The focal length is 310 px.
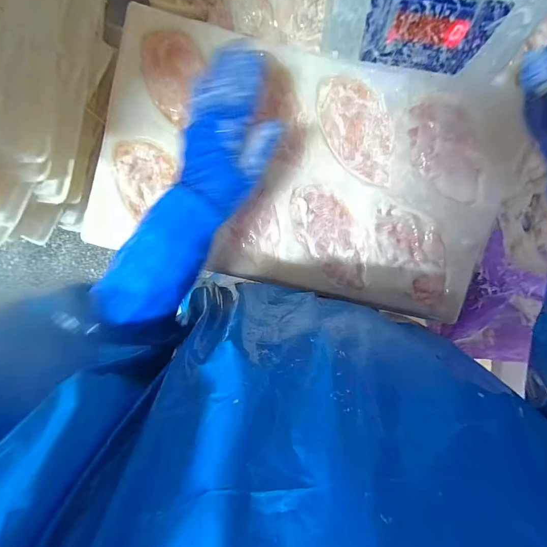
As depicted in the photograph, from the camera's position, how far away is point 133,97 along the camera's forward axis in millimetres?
375

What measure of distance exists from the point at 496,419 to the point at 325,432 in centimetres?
11.0

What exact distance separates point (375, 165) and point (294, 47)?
17.6cm

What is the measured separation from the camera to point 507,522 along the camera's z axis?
5.51 inches

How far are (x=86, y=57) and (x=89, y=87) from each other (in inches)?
1.25

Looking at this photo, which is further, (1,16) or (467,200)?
(467,200)

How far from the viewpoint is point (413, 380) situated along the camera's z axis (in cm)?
20.8

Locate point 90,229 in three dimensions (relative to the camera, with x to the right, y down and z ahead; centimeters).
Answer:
(-22.4, -5.4, 38.3)

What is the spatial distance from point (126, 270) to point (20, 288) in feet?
4.375

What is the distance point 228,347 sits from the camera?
231 millimetres

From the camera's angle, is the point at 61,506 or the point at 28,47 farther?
the point at 28,47

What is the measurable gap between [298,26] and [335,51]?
0.196 ft

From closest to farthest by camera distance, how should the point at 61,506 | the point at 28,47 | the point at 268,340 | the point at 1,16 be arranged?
the point at 61,506 → the point at 268,340 → the point at 1,16 → the point at 28,47

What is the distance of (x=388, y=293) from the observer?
40.8 cm

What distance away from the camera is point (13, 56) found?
296mm

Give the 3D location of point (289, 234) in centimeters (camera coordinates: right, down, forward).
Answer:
(2.2, -5.1, 40.1)

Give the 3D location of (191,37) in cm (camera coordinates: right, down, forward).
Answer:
(-10.0, -28.7, 37.6)

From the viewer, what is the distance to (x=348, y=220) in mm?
401

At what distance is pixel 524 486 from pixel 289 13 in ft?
1.628

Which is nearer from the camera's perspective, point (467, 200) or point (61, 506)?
point (61, 506)

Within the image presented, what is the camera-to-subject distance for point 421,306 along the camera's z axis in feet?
1.333

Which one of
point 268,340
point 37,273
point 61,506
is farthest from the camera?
point 37,273

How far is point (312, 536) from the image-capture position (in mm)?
132
